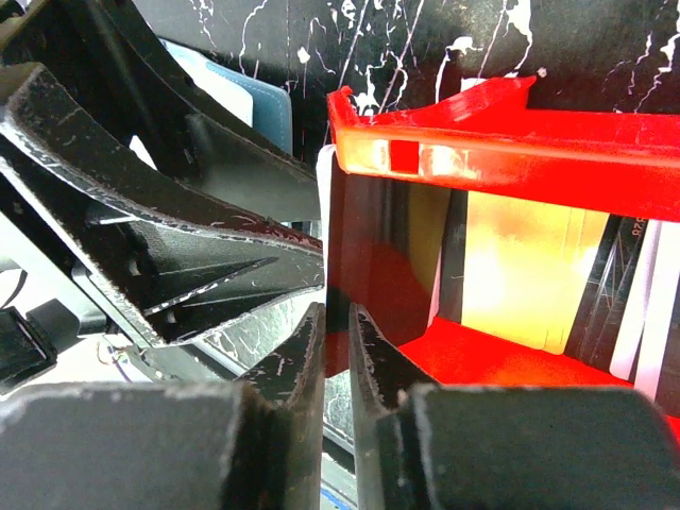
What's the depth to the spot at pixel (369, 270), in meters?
0.145 meters
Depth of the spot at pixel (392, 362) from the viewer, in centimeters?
9.1 centimeters
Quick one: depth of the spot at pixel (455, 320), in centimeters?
18.8 centimeters
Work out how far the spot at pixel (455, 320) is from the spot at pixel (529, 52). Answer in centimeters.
11.0 centimeters
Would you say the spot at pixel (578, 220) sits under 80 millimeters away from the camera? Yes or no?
No
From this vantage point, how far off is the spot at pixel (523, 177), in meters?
0.073 meters
